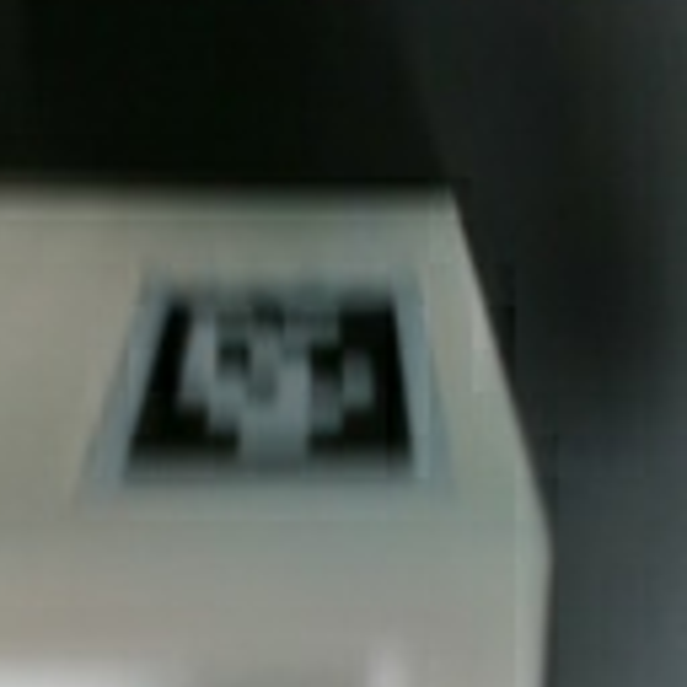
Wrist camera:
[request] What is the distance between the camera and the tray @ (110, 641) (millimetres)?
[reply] Looks like 54 millimetres.
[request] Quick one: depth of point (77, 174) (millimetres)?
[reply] It's 94 millimetres away.
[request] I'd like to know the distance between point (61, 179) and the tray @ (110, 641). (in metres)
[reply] I get 0.05 metres.
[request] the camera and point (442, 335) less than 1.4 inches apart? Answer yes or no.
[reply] no
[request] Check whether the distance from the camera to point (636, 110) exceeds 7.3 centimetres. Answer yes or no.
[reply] yes
